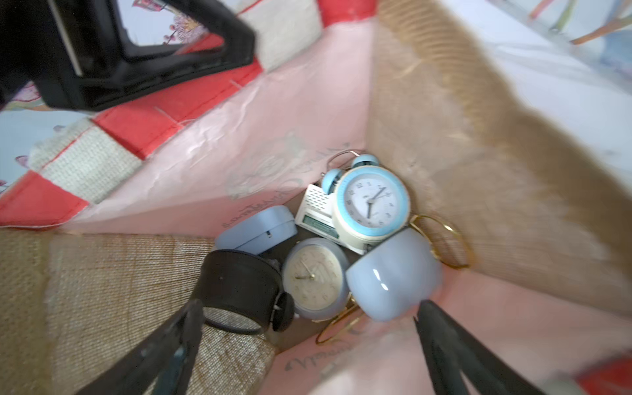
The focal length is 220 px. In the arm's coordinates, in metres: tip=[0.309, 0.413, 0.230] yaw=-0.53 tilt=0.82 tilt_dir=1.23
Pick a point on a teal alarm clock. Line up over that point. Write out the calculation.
Teal alarm clock: pixel (369, 198)
Where the gripper would land: (336, 289)
Gap right in the image ~ 0.040 m
Gap up in the image ~ 0.088 m
Image right, in the arm's axes = (cos(yaw), sin(yaw)) = (cos(-0.53), sin(-0.53)) = (0.863, -0.506)
Image up, in the arm's axes = (-sin(yaw), cos(yaw)) = (0.506, 0.863)
Move = gap right * image right + gap up * image up = 0.040 * (0.863, -0.506) + 0.088 * (0.506, 0.863) = (0.079, 0.056) m
Target = tip + move = (0.309, 0.413) + (0.079, 0.056) = (0.388, 0.469) m
Distance to move = sqrt(0.079**2 + 0.056**2) = 0.097 m
Lined up before moving (within 0.02 m)? 0.097 >= 0.02, so no
